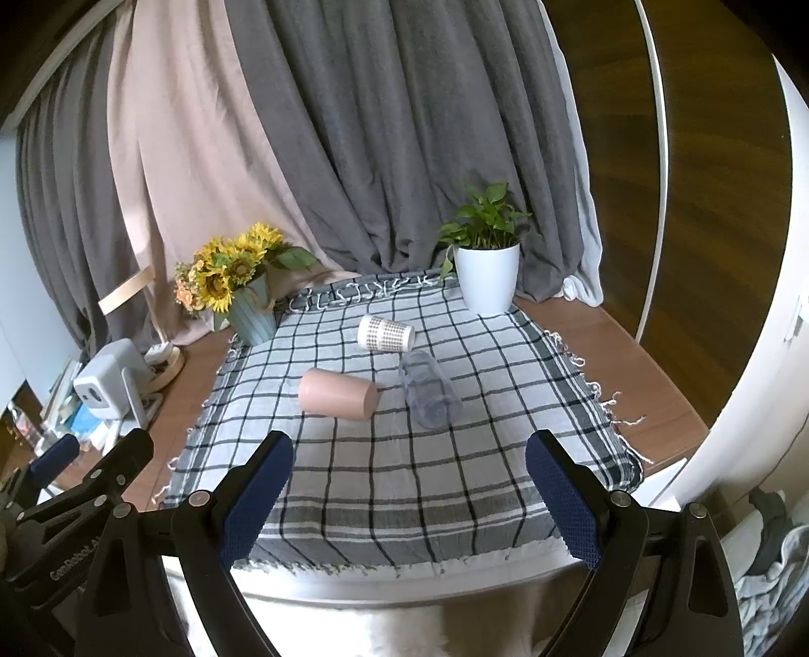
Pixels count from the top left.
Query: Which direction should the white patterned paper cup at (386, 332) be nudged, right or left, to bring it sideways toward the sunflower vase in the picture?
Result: left
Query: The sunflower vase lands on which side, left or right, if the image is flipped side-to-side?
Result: right
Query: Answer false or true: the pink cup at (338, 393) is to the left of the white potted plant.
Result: true
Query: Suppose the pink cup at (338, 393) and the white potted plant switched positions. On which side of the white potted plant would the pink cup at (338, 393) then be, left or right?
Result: right
